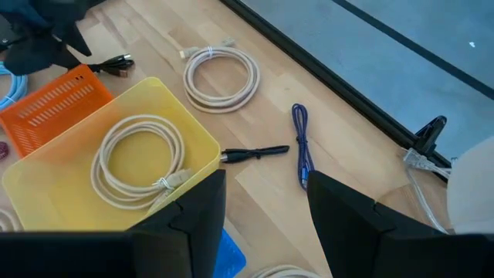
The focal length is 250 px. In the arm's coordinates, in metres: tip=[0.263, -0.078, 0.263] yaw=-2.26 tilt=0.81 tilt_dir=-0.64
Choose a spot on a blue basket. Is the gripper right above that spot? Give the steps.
Blue basket: at (230, 258)
Where the gripper would land: (262, 234)
Error right in the picture ≈ -0.043 m
Error up in the picture ≈ -0.031 m
Picture right, in the arm's axes = (cos(yaw), sin(yaw)) = (cos(-2.26), sin(-2.26)) = (-0.636, -0.772)
Picture up, in the arm's axes = (-sin(yaw), cos(yaw)) = (0.772, -0.636)
Move = error right × picture right + error up × picture up = -0.043 × (-0.636, -0.772) + (-0.031) × (0.772, -0.636) = (0.003, 0.053) m
New position = tip + move = (0.263, -0.078) + (0.003, 0.053) = (0.266, -0.025) m
Length of the move = √(0.003² + 0.053²) = 0.053 m
Lined up (within 0.02 m)? 0.053 ≥ 0.02, so no
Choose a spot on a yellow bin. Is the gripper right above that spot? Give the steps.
Yellow bin: at (57, 203)
Where the gripper would land: (262, 234)
Error right in the picture ≈ -0.318 m
Error up in the picture ≈ 0.044 m
Picture right, in the arm's axes = (cos(yaw), sin(yaw)) = (cos(-2.26), sin(-2.26)) = (-0.636, -0.772)
Picture up, in the arm's axes = (-sin(yaw), cos(yaw)) = (0.772, -0.636)
Move = error right × picture right + error up × picture up = -0.318 × (-0.636, -0.772) + 0.044 × (0.772, -0.636) = (0.236, 0.218) m
New position = tip + move = (0.263, -0.078) + (0.236, 0.218) = (0.499, 0.140) m
Length of the move = √(0.236² + 0.218²) = 0.321 m
Lined up (within 0.02 m)? 0.321 ≥ 0.02, so no
